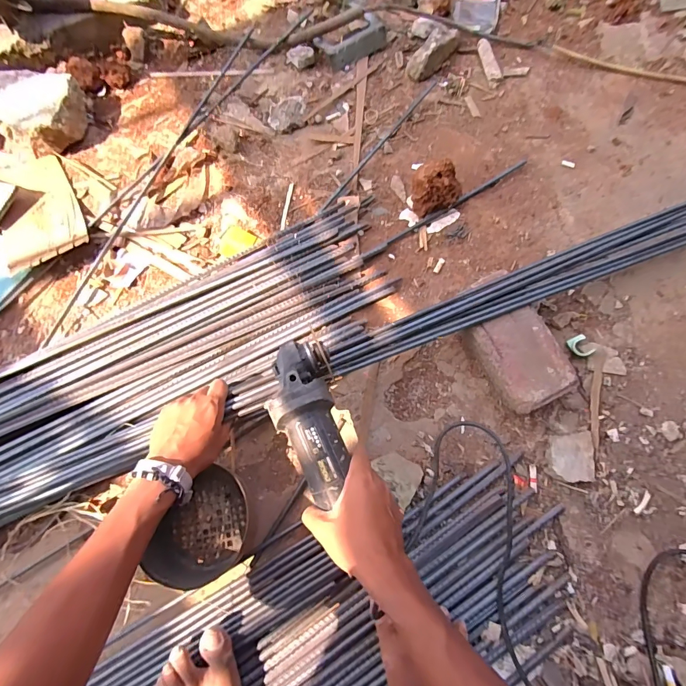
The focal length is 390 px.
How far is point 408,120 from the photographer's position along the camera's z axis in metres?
0.705

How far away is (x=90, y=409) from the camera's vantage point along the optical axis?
1.835ft

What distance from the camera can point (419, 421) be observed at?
1.863 feet

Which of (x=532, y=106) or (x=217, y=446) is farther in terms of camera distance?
(x=532, y=106)

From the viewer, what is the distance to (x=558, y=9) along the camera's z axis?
75.3 cm

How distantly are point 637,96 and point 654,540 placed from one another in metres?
0.739

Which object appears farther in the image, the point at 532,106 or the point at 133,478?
the point at 532,106

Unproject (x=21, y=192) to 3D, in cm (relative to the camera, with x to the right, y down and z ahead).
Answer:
(-55.1, -25.8, 66.2)

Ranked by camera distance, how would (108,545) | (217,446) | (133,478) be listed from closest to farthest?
(108,545) < (133,478) < (217,446)

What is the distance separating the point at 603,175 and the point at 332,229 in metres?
0.470

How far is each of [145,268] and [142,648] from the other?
0.539 metres

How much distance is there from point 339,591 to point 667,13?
115.8 centimetres

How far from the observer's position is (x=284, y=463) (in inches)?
21.79

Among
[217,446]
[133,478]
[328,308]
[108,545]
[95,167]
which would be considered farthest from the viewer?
[95,167]

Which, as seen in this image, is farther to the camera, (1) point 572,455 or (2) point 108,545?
(1) point 572,455

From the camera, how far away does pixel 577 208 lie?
0.643 metres

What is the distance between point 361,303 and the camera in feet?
2.012

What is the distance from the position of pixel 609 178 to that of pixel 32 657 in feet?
3.038

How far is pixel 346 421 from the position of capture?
565 millimetres

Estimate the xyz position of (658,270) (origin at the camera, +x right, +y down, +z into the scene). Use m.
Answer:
(0.492, -0.113, 0.600)

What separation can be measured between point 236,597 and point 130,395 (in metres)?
0.314

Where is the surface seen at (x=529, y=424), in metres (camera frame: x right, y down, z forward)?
(0.272, 0.119, 0.564)

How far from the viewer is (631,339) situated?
1.909ft
